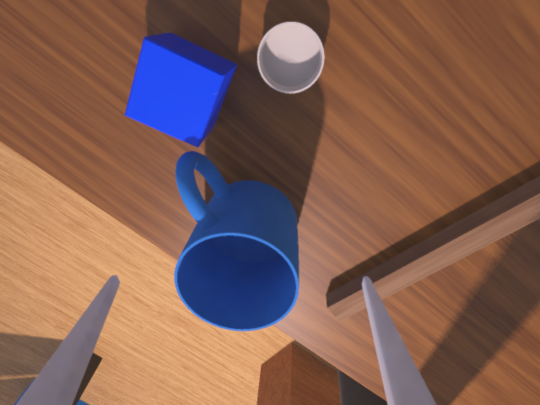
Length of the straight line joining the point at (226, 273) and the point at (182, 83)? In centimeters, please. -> 13.5
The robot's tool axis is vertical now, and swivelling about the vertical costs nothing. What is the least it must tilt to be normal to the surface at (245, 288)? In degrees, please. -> 89
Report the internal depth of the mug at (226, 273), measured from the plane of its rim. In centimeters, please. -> 6.4
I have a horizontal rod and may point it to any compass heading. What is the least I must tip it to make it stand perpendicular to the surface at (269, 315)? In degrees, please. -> 0
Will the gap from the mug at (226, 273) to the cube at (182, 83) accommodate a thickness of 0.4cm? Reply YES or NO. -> YES.
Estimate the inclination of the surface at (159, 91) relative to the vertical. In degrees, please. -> 90
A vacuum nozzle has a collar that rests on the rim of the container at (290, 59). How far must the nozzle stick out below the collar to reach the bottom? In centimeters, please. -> 1.2
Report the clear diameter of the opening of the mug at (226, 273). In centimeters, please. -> 6.7
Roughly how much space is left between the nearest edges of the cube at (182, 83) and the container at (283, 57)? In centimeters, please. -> 1.4
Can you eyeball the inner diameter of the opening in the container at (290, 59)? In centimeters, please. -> 3.4
